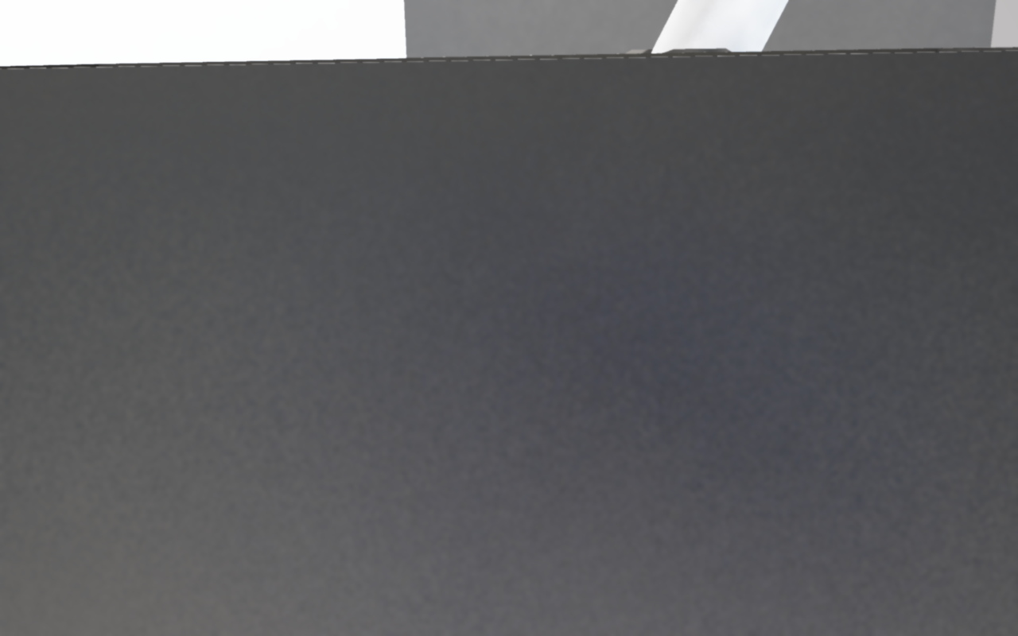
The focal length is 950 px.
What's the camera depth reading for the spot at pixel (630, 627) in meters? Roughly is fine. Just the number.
0.16
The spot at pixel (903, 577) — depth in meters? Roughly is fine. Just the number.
0.15
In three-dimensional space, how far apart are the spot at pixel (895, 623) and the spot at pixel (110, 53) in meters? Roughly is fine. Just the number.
2.35
